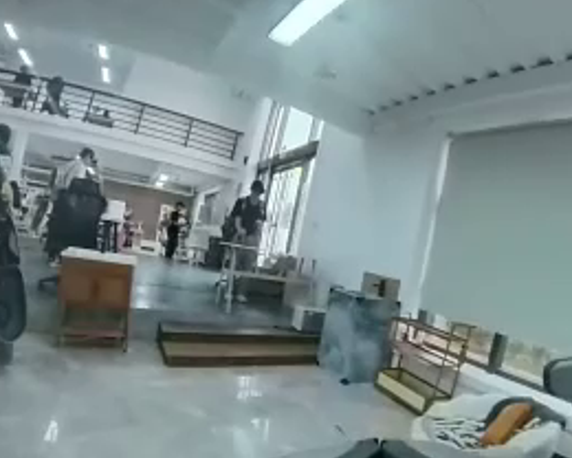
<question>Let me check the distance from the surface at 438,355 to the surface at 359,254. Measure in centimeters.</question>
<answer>~159.9 cm</answer>
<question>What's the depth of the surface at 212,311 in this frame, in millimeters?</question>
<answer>Its depth is about 3687 mm.</answer>
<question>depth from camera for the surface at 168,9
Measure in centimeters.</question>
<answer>274.7 cm from the camera.</answer>
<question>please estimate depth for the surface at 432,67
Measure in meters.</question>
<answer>2.701 m.</answer>
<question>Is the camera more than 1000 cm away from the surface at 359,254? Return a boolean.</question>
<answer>false</answer>
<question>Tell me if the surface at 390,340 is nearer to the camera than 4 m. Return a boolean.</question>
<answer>true</answer>
